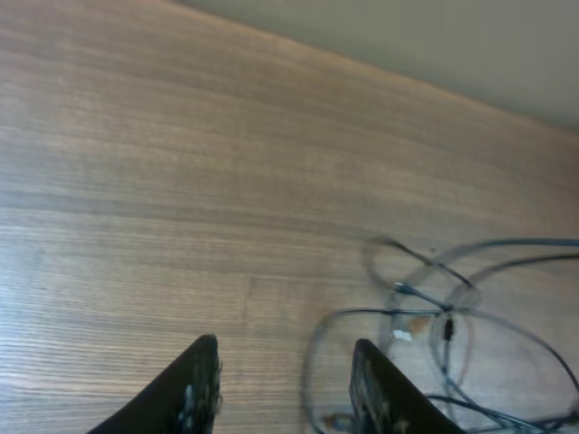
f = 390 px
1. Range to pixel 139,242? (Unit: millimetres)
321 millimetres
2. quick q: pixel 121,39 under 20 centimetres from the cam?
no
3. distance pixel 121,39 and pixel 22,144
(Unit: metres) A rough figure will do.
0.14 metres
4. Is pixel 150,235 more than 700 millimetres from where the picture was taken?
no
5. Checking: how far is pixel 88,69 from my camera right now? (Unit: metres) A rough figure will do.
0.35 metres
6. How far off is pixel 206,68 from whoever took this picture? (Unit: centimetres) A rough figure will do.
40 centimetres
